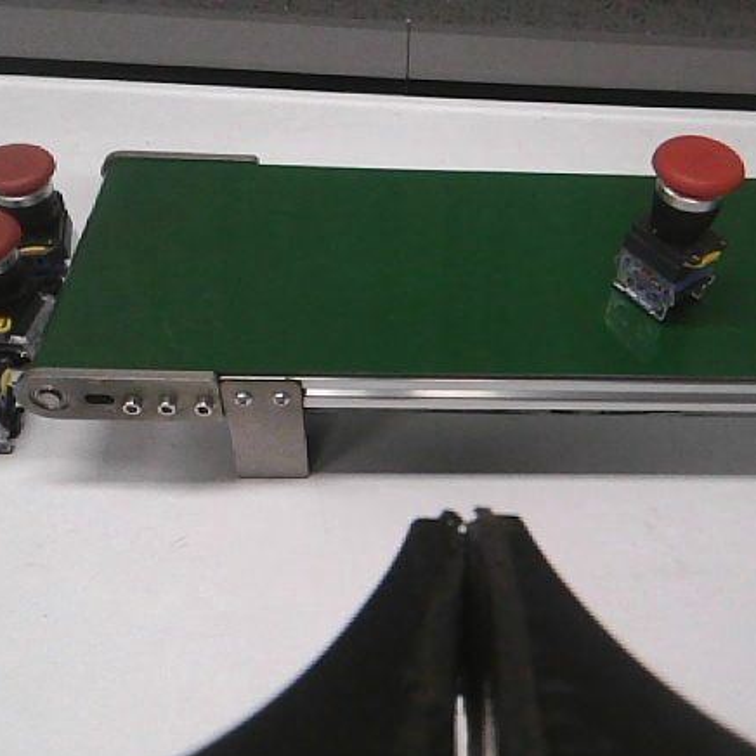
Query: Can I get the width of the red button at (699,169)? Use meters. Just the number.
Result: 0.036
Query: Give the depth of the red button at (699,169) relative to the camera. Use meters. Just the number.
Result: 0.350
